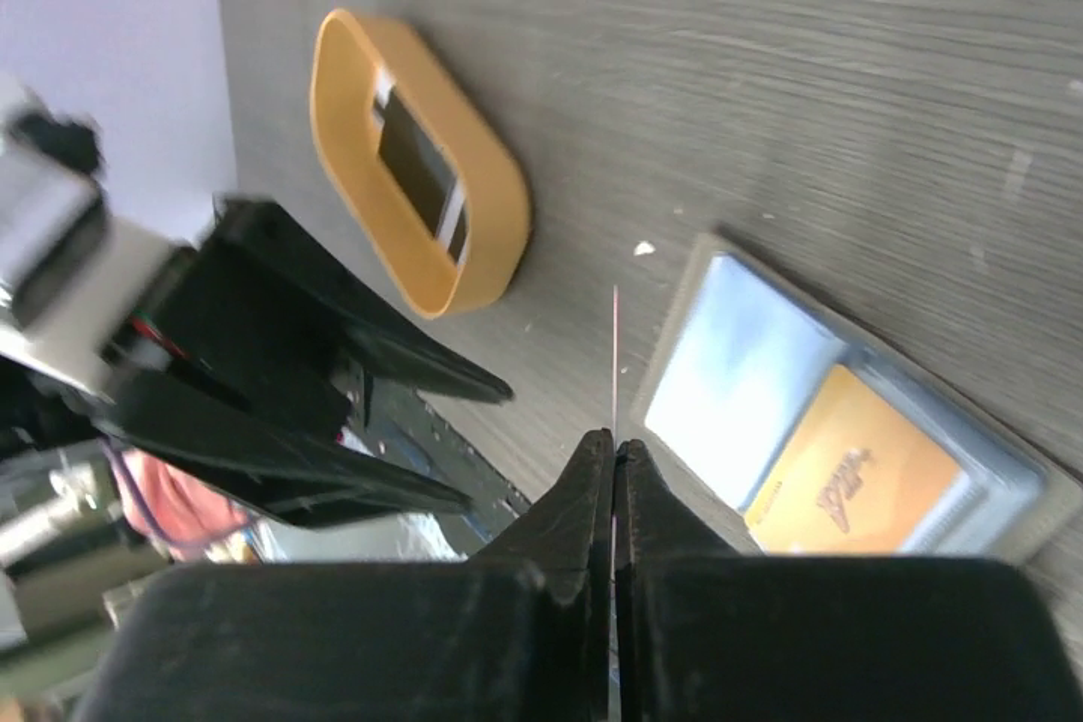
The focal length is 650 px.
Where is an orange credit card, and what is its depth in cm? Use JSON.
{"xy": [861, 474], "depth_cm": 22.3}
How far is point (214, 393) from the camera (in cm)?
23.5
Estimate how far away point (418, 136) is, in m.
0.40
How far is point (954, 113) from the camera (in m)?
0.19
